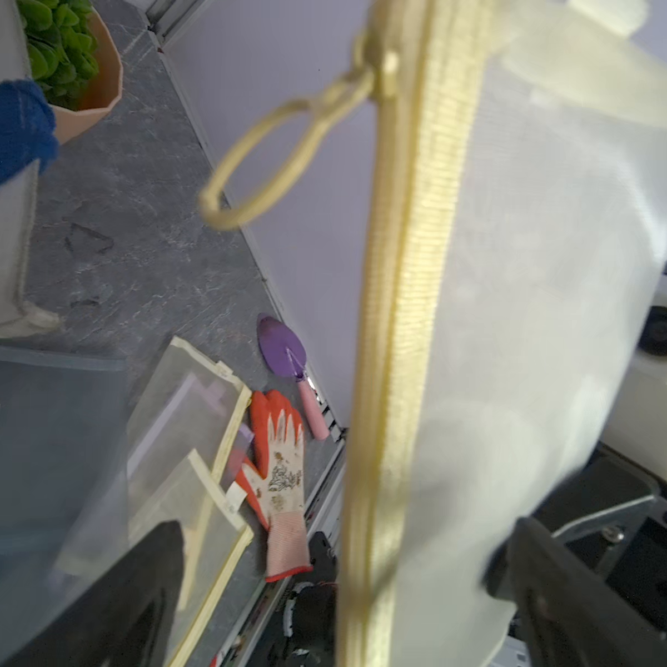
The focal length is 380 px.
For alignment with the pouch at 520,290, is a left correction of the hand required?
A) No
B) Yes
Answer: A
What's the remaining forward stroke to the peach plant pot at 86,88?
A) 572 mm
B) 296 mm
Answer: B
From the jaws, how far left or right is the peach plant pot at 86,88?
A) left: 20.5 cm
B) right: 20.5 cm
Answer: A
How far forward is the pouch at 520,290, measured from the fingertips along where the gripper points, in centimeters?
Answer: 1.4 cm.
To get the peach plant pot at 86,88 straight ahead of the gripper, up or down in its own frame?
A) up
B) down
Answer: A
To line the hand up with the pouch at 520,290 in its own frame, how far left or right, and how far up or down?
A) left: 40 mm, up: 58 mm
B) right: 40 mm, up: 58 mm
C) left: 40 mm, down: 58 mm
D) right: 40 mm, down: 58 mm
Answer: B
